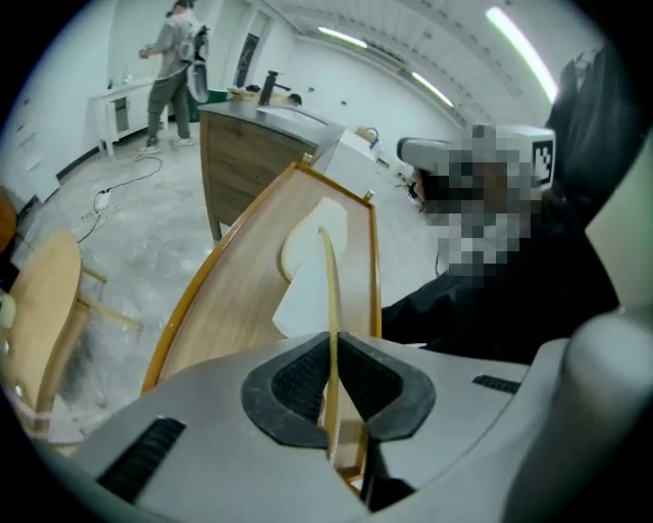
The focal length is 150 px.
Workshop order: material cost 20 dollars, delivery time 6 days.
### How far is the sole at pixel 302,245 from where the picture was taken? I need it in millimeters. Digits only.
269

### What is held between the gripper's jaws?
The gripper is holding a thin, yellowish, slightly curved piece seen edge-on.

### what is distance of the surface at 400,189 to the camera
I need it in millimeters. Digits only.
3616

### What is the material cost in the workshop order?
20 dollars

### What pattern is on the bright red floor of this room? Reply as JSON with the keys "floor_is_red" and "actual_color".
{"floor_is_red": false, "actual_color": "grey"}

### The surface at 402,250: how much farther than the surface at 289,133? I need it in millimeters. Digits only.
1538

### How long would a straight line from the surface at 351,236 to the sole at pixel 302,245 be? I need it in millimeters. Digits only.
150

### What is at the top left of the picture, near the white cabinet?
It is a person standing with a backpack on.

